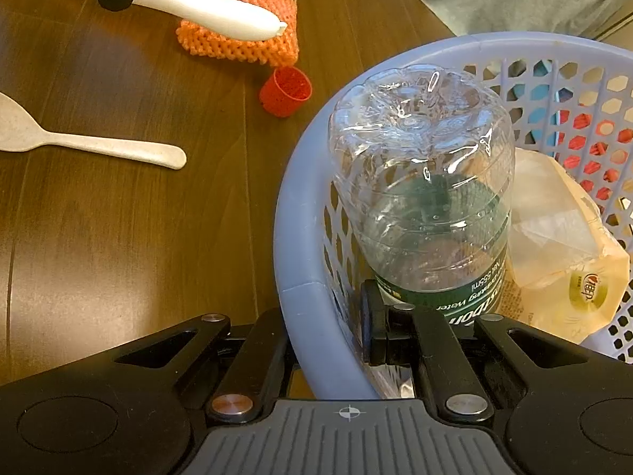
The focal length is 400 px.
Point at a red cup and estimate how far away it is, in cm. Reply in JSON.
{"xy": [286, 90], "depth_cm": 30.2}
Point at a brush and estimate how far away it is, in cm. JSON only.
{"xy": [238, 20], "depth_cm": 17.8}
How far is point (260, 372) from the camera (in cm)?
6.7
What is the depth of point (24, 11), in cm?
18.4
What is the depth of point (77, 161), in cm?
18.2
